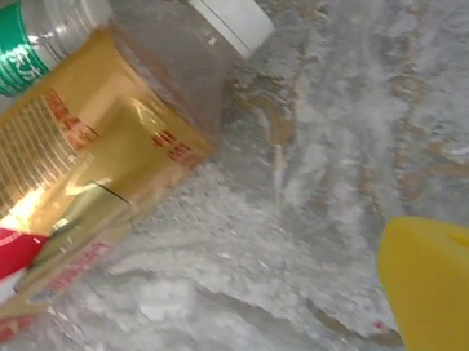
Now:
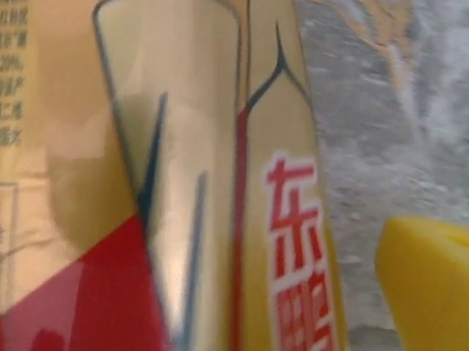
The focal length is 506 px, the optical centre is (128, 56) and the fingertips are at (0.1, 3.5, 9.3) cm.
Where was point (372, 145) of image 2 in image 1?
[253, 196]
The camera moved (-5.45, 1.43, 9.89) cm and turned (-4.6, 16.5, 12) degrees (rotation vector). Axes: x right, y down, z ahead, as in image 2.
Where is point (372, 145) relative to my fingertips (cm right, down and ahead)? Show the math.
In image 1: (253, 196)
Lens distortion: small
Corrected for the turn = (253, 196) rotated by (4.6, -16.5, -12) degrees = (126, 137)
Disparity in x = 126 − 372 = -246 px
Pixels from centre = 126 − 128 = -2 px
Depth = (focal length × move right − pixels from centre × move ahead) ÷ disparity = (506 × (-5.45) − (-2) × 9.89) ÷ (-246) = (-2757.7 − (-19.78)) ÷ (-246) = -2737.92 ÷ (-246) = 11.1 cm
Right of the camera = (x − centre x) × depth ÷ focal length = (372 − 128) × 11.1 ÷ 506 = 5.4 cm
Down from the camera = (y − centre y) × depth ÷ focal length = (145 − 56) × 11.1 ÷ 506 = 2.0 cm
Offset = (right, down, depth) − fingertips = (5.4, 2.0, 11.1) − (0.1, 3.5, 9.3) = (5.3, -1.5, 1.8) cm
Would the fingertips close on that exact spot? no
